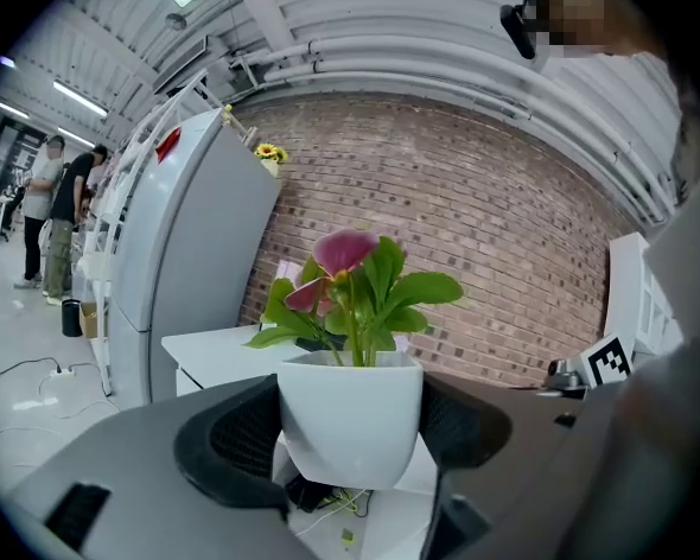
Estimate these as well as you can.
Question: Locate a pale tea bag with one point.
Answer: Not in this picture

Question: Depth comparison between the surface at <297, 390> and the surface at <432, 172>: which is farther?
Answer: The surface at <432, 172>

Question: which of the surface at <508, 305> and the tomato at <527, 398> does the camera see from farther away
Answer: No tomato in this image

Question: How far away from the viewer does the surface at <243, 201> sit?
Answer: 72.5 cm

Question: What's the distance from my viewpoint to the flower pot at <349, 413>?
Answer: 6.9 cm

